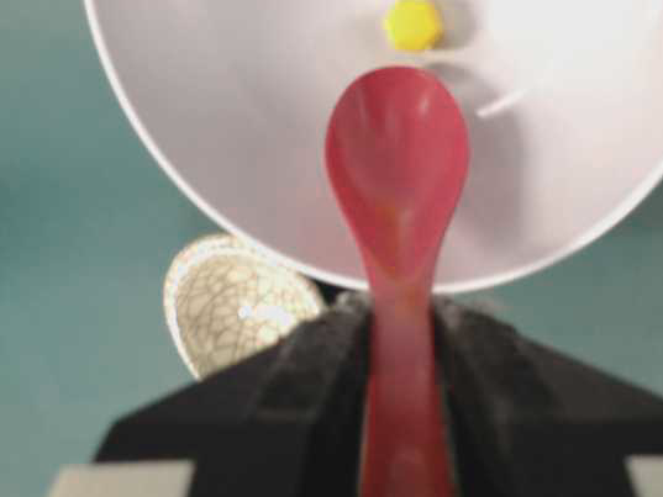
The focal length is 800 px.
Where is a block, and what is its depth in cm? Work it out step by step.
Position in the image: (412, 22)
Opposite edges: (384, 25), (441, 25)
Apparent size = 441 − 384 = 57 px
Physical size ≈ 1.5 cm
Depth = focal length × physical size ÷ apparent size = 800 × 1.5 ÷ 57 = 21.1 cm
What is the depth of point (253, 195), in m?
0.214
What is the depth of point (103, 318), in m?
0.337
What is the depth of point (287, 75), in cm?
22.3
